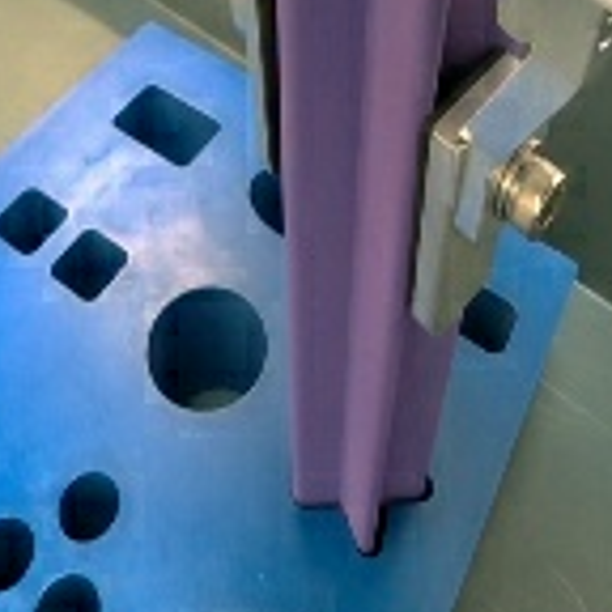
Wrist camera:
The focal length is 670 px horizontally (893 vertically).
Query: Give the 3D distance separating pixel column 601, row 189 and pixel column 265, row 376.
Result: approx. 180 millimeters
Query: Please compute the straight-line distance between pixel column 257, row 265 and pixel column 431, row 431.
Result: approx. 102 millimeters
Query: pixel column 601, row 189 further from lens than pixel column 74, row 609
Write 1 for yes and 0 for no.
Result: 1
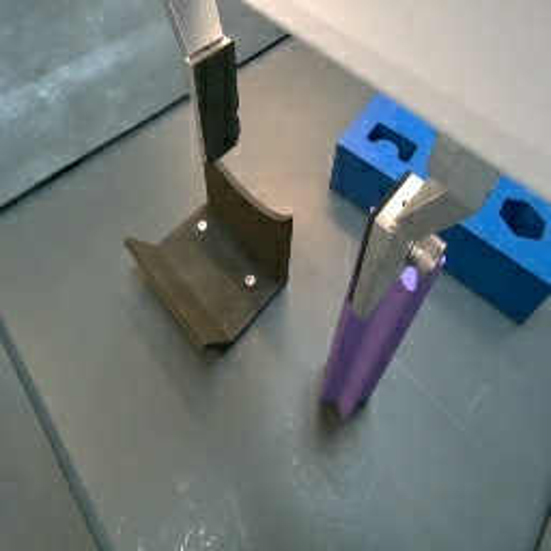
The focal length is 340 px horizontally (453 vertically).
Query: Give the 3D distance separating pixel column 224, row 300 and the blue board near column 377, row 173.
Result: approx. 188 millimeters
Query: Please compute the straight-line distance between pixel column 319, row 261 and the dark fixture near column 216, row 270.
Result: approx. 108 millimeters
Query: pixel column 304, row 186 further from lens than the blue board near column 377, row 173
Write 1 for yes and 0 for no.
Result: 1
